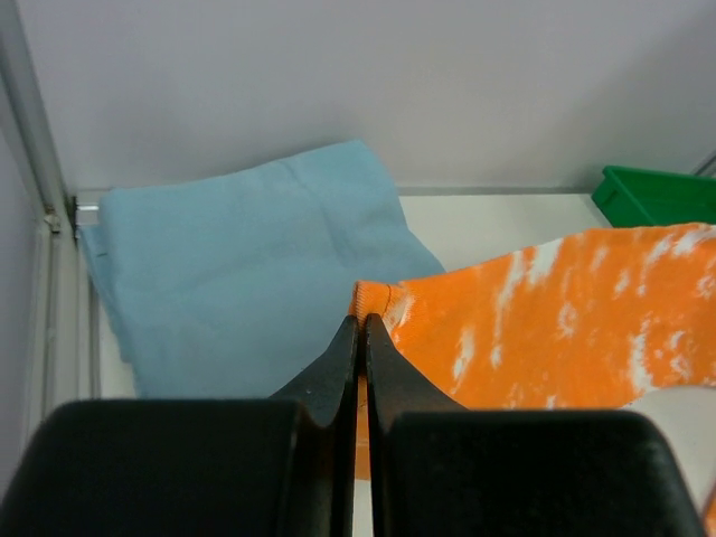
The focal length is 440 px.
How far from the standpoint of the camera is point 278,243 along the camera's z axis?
44.8 centimetres

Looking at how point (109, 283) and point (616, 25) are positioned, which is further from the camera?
point (616, 25)

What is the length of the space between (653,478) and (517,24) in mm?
583

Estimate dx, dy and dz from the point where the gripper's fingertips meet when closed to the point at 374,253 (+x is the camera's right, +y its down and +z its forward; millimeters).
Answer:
(13, -37, 338)

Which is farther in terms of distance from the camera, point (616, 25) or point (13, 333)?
point (616, 25)

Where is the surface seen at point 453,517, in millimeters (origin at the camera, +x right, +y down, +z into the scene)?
(6, 16, 29)

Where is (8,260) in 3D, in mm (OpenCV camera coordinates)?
(-303, -8, 369)

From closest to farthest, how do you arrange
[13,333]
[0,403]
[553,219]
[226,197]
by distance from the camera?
[0,403] → [13,333] → [226,197] → [553,219]

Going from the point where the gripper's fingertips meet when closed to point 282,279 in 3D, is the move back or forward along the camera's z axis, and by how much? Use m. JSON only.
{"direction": "forward", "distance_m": 0.283}

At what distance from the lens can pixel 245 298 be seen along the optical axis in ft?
1.335

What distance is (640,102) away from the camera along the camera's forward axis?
699 millimetres

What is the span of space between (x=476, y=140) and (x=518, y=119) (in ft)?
0.221

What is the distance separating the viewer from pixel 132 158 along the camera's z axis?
1.556 feet

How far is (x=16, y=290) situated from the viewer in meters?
0.383

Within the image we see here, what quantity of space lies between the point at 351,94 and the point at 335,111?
0.028 m

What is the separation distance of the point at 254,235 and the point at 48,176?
0.218 m

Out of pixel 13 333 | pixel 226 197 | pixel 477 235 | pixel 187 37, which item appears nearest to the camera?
pixel 13 333

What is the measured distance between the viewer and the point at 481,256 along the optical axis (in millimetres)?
601

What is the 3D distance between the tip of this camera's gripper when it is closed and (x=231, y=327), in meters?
0.264

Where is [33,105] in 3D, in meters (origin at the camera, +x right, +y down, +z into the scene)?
(-0.298, -0.148, 0.390)

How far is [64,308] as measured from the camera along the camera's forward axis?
424 millimetres

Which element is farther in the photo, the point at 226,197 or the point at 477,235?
the point at 477,235

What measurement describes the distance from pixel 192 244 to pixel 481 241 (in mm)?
389

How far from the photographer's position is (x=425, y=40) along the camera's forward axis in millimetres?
481

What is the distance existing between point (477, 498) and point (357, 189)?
19.16 inches

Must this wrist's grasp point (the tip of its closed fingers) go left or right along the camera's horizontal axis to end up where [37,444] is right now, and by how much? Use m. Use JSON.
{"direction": "left", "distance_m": 0.023}

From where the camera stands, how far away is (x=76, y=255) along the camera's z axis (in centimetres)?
45.7
